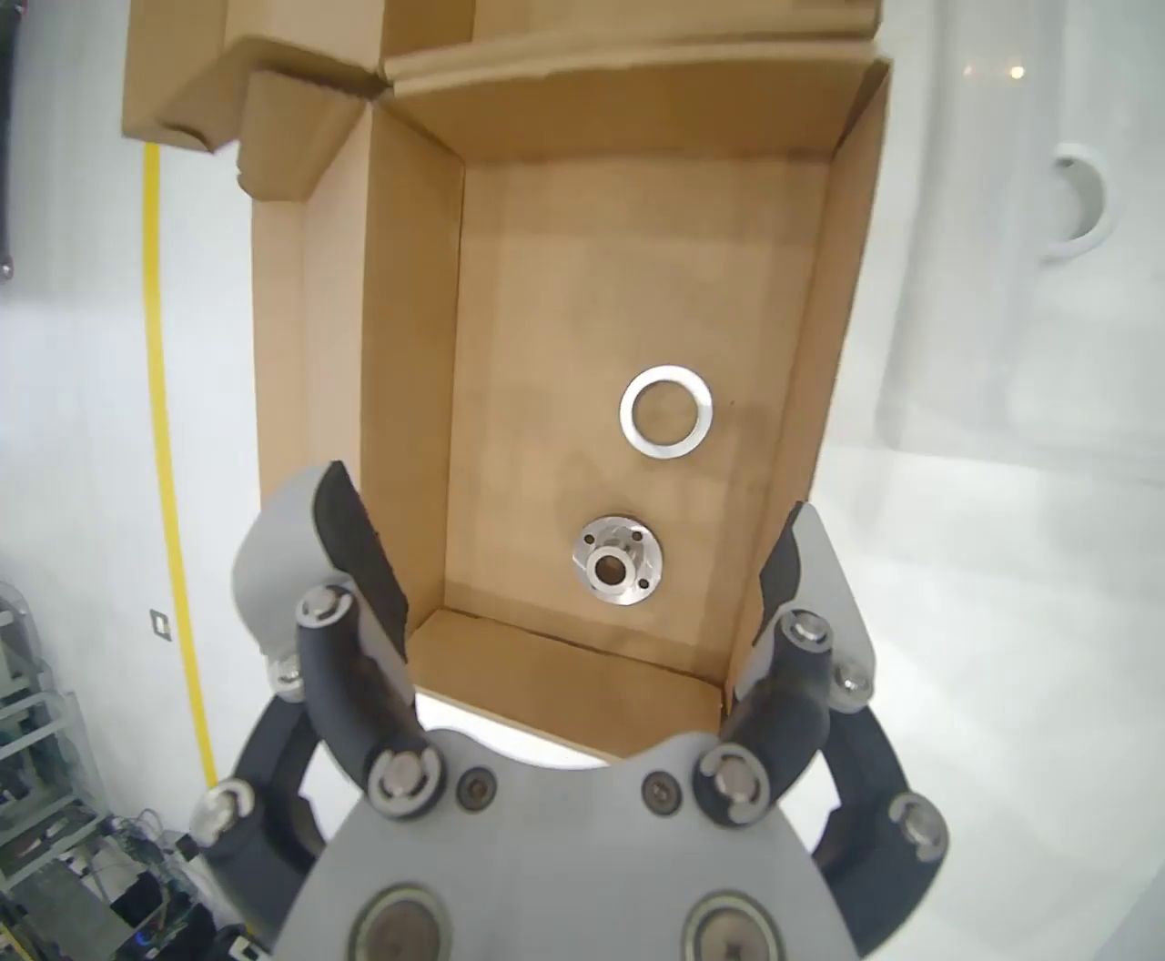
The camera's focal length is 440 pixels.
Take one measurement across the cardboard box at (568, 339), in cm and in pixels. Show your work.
Actual size ≈ 32.5 cm
Opposite edges: (562, 39), (578, 745)
Apparent size = √((578 − 562)² + (745 − 39)²) = 706 px
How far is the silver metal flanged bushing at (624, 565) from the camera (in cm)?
26.8
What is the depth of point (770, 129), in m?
0.186
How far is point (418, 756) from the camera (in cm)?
6.1
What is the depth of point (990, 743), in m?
0.225
